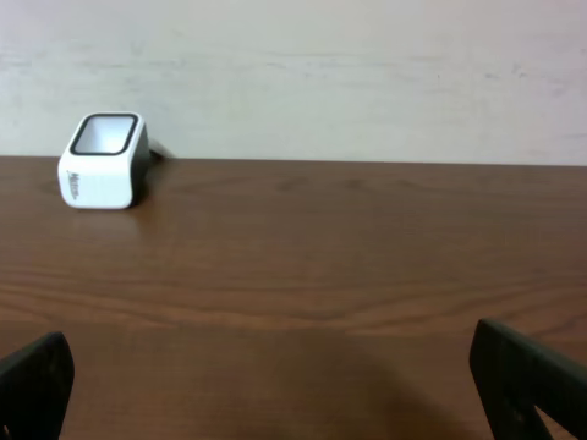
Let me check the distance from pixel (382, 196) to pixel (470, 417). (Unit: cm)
It comes to 29.7 centimeters.
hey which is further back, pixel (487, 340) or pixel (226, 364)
Looks like pixel (226, 364).
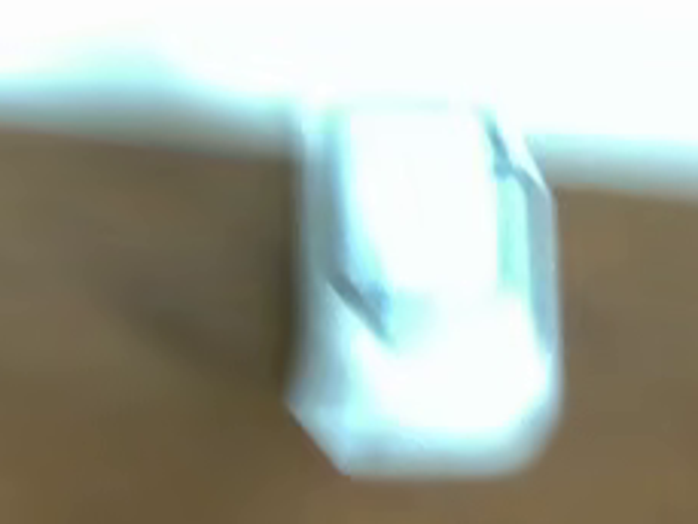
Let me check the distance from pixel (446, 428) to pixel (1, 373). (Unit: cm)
It comes to 17.2 centimeters.
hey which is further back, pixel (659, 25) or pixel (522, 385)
Looks like pixel (659, 25).
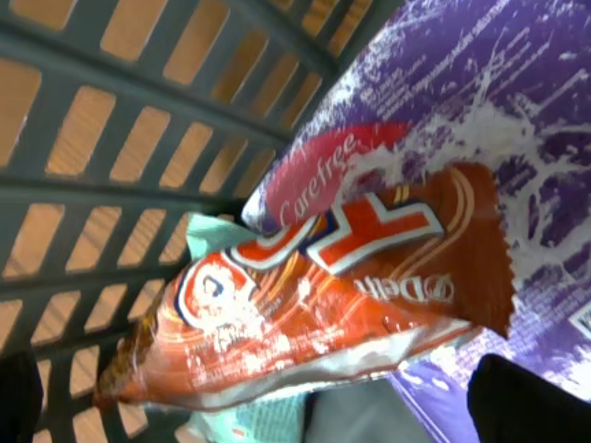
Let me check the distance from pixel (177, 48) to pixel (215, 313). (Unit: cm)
It comes to 8.3 centimeters.
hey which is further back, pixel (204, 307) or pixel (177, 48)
Looks like pixel (204, 307).
